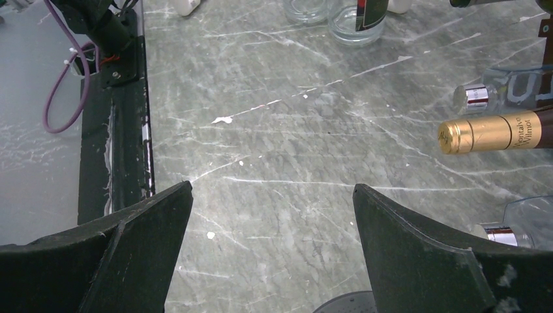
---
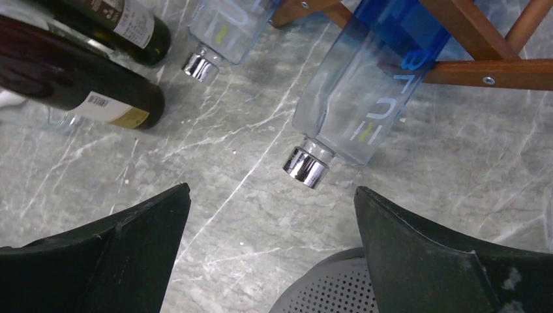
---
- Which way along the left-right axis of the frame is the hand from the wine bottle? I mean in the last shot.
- Right.
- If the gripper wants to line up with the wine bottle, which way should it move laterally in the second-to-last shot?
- Right.
